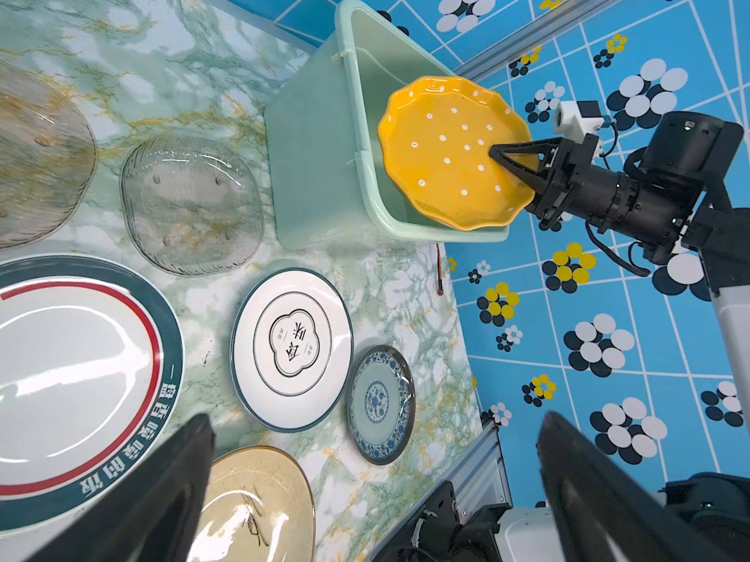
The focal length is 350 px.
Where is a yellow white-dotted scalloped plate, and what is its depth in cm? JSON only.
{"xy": [444, 120], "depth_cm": 43.4}
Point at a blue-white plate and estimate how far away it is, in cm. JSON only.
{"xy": [382, 390], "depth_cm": 55.5}
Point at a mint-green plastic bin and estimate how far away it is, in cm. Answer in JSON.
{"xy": [337, 198], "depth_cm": 36.3}
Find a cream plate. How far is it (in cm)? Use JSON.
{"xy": [257, 513], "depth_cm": 36.5}
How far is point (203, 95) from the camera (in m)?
0.437
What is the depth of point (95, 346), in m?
0.301
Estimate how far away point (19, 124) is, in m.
0.295
